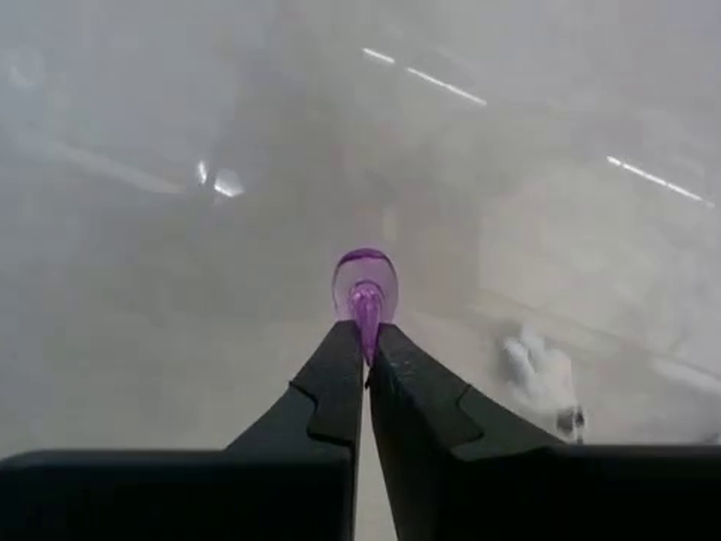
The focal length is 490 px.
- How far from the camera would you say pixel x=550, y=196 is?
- approximately 5.5 inches
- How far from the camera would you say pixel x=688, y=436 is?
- approximately 6.6 inches
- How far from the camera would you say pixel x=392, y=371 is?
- approximately 3.3 inches
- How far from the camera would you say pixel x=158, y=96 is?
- approximately 4.7 inches
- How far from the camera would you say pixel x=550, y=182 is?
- approximately 5.5 inches
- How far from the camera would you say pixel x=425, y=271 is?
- approximately 5.5 inches
